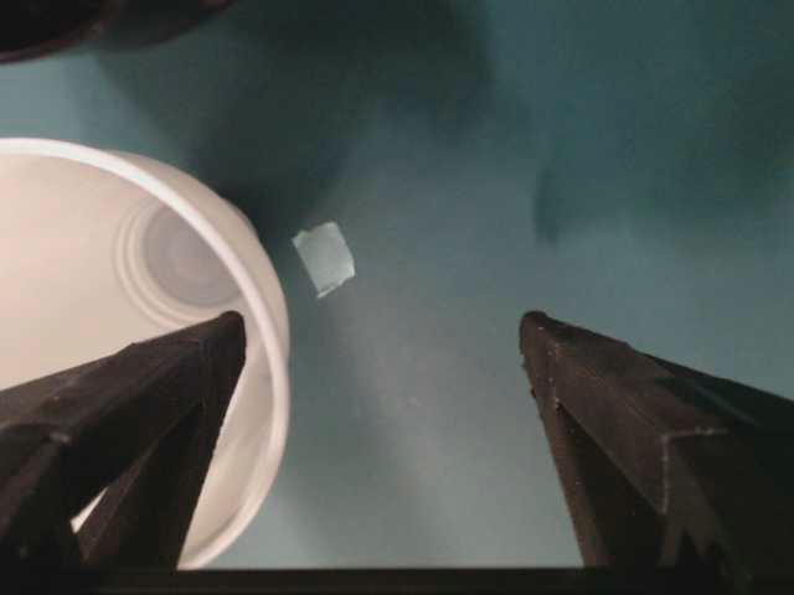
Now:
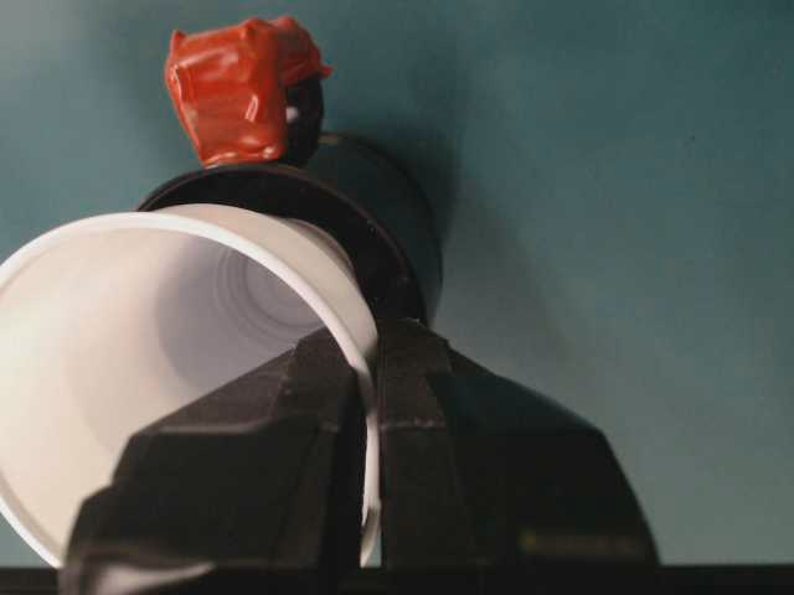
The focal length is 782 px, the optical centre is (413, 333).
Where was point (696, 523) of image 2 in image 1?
[643, 274]
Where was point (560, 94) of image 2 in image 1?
out of view
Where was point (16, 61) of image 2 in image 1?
out of view
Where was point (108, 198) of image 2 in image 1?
out of view
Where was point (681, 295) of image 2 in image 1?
out of view
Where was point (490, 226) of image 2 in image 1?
out of view
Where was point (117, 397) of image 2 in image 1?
out of view
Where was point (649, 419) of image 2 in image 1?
[576, 115]
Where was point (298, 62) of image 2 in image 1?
out of view
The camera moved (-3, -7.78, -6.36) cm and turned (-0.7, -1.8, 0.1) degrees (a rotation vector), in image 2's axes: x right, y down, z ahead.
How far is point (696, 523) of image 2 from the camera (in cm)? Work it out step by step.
Match in image 1: (643, 274)
Lens distortion: small
With the camera's turn undone = (643, 274) rotated by (0.7, 1.8, -0.1) degrees = (670, 263)
Disparity in y = 263 - 523 = -260 px
Pixels from centre = 263 - 333 = -70 px
Depth = (focal length × move down - pixels from centre × move ahead) / disparity = (782 × (-7.78) - (-70) × (-6.36)) / (-260) = (-6083.96 - 445.2) / (-260) = -6529.16 / (-260) = 25.1 cm
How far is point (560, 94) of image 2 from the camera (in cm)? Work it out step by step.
Match in image 1: out of view, so can't triangulate
Depth by eye ≈ 20.5 cm
